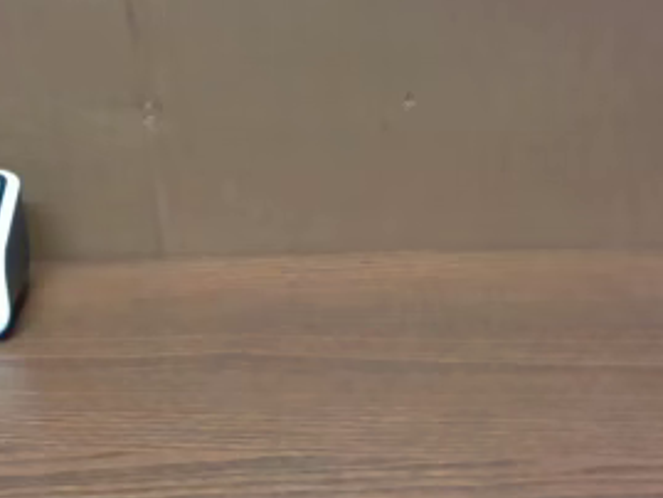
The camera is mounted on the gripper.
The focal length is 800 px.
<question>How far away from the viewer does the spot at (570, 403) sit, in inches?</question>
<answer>Seen from the camera, the spot at (570, 403) lies at a depth of 17 in.</answer>
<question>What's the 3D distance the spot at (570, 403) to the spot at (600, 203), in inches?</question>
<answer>The segment joining the spot at (570, 403) and the spot at (600, 203) has a length of 8 in.</answer>
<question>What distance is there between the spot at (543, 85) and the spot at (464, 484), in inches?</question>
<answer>The direct distance between the spot at (543, 85) and the spot at (464, 484) works out to 12 in.</answer>
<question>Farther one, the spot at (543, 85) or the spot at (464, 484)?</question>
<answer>Between the spot at (543, 85) and the spot at (464, 484), the one lying at greater depth is the spot at (543, 85).</answer>
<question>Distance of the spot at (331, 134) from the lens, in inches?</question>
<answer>The camera is separated from the spot at (331, 134) by 24 in.</answer>
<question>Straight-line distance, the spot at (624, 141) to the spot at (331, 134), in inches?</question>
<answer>distance from the spot at (624, 141) to the spot at (331, 134) is roughly 8 in</answer>
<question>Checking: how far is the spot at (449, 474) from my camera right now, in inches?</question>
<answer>The spot at (449, 474) appears at a camera distance of 15 in.</answer>
